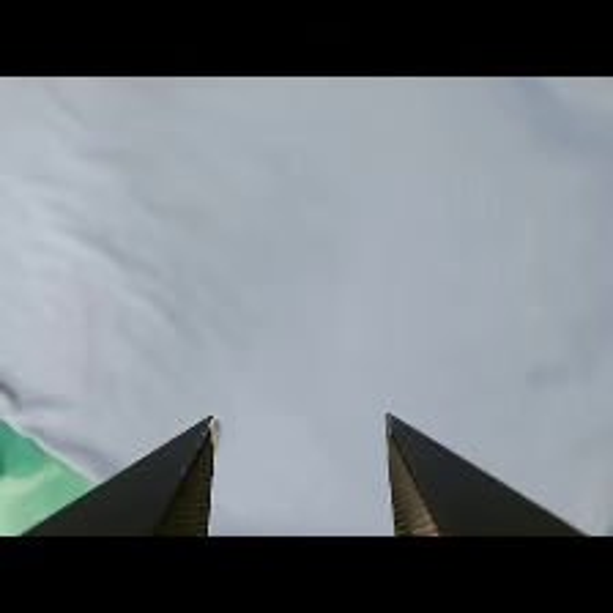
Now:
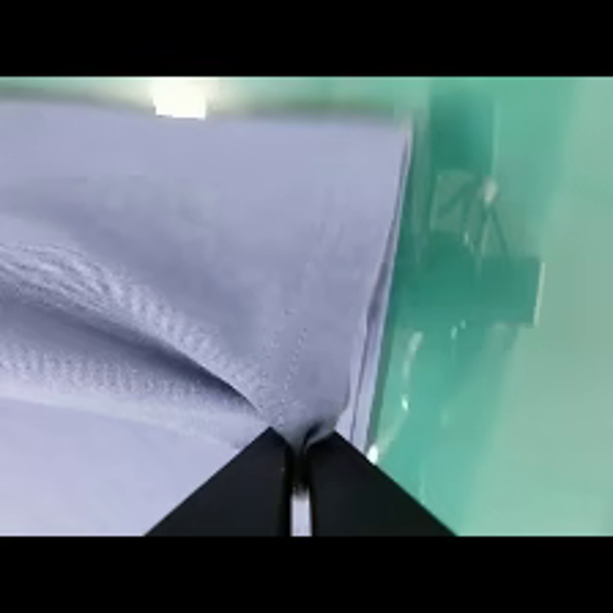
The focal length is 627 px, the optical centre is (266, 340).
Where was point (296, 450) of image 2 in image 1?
on the gripper
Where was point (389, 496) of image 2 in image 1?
on the gripper
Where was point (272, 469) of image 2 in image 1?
on the gripper
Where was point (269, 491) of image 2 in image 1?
on the gripper
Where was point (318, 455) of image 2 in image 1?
on the gripper
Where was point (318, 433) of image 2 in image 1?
on the gripper
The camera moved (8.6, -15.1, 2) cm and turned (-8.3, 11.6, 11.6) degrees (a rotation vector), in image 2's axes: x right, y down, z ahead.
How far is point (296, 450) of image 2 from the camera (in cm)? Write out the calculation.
In image 1: it moves with the camera, so can't triangulate
Depth by eye ~ 14.7 cm
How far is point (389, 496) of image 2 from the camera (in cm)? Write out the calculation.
In image 1: it moves with the camera, so can't triangulate
Depth by eye ~ 11.7 cm
